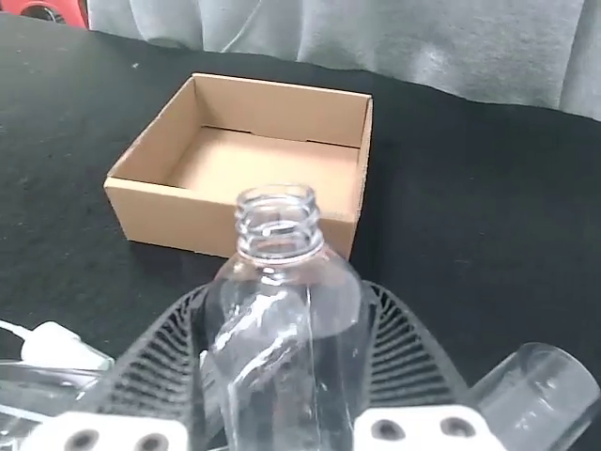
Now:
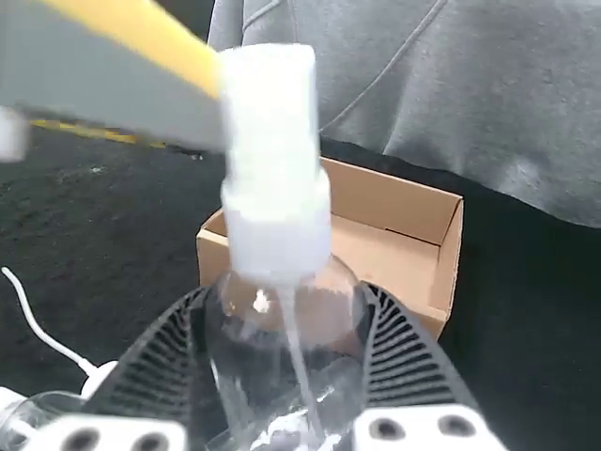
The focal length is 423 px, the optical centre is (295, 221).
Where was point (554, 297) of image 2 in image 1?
[462, 178]
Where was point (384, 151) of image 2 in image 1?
[297, 58]
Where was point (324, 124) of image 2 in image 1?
[232, 38]
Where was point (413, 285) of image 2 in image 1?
[332, 192]
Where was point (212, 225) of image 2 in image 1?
[119, 172]
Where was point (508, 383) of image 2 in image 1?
[420, 265]
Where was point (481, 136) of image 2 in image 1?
[387, 28]
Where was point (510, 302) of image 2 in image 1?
[422, 190]
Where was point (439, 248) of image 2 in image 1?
[358, 150]
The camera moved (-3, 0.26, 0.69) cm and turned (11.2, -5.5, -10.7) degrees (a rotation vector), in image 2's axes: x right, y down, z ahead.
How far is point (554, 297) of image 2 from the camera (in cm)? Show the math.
Match in image 1: (462, 178)
Lens distortion: small
With the camera's turn undone = (462, 178) rotated by (-11.2, 5.5, 10.7) degrees = (510, 298)
Shift in x = 510 - 554 = -44 px
Pixels from centre = 510 - 295 = 215 px
Depth = (focal length * move right - pixels from centre * move ahead) / shift = (423 * (-3) - 215 * 0.69) / (-44) = (-1269 - 148.35) / (-44) = -1417.35 / (-44) = 32.2 cm
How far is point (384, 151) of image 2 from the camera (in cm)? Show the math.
Match in image 1: (297, 58)
Lens distortion: small
With the camera's turn undone = (297, 58) rotated by (-11.2, 5.5, 10.7) degrees = (358, 153)
Shift in x = 358 - 384 = -26 px
Pixels from centre = 358 - 295 = 63 px
Depth = (focal length * move right - pixels from centre * move ahead) / shift = (423 * (-3) - 63 * 0.69) / (-26) = (-1269 - 43.47) / (-26) = -1312.47 / (-26) = 50.5 cm
